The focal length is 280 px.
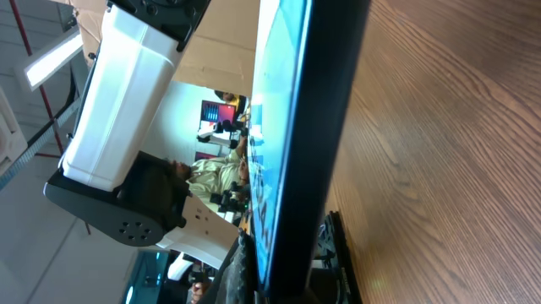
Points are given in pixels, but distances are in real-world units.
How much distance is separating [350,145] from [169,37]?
18.30 inches

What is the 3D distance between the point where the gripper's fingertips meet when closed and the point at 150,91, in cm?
18.0

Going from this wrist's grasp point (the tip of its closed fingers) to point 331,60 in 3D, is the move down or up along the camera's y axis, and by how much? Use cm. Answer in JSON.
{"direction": "up", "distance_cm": 4.7}

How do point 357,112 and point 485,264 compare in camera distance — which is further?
point 357,112

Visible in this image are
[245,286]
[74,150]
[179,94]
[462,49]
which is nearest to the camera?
[245,286]

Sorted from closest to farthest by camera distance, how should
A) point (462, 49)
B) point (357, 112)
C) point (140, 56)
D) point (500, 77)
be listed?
point (140, 56), point (500, 77), point (462, 49), point (357, 112)

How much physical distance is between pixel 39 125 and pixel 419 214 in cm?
446.9

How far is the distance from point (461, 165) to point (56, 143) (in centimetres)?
471.6

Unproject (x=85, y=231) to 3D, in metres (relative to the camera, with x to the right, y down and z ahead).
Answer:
(-2.805, 1.245, 4.182)

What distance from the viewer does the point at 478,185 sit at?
0.284 meters

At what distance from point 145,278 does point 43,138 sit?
2.583 m

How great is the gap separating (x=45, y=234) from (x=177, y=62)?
16.143 feet

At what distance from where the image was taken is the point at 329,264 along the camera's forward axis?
0.531m

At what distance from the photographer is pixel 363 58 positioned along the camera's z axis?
588 millimetres

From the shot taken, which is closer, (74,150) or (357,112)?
(74,150)

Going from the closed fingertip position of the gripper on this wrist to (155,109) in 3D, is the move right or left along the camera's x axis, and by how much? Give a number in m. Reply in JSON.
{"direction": "left", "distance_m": 0.098}

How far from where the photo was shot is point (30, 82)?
2.331m

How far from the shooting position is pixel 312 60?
3.8 cm

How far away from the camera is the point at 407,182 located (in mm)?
394

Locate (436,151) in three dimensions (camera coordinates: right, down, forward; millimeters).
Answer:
(214, 1, 348)

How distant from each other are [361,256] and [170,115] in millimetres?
3774

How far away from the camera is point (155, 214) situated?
0.983 ft

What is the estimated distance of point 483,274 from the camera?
0.870 feet

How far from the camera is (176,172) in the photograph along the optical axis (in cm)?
35.8

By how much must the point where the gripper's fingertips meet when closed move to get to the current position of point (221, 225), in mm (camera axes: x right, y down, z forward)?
(-65, 68, 284)

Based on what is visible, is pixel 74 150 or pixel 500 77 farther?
pixel 500 77

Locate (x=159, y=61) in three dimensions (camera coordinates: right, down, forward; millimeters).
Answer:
(-83, -69, 209)
